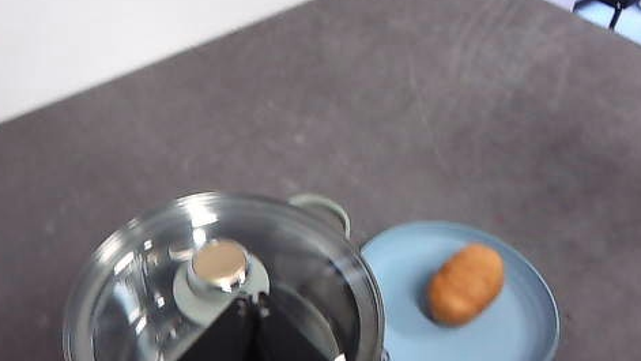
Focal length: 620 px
1. where is the lid at (158,281) relative to the plate at (491,356) in camera left/right, up/down, forward/back terms? In mm, please. Roughly is fine.
302mm left, 78mm up, 57mm back
2. Ignoring left and right, is the potato up or down from the plate at (491,356) in the picture?
Up
3. Find the potato in the image. Is the lid to the right or left of it?
Left
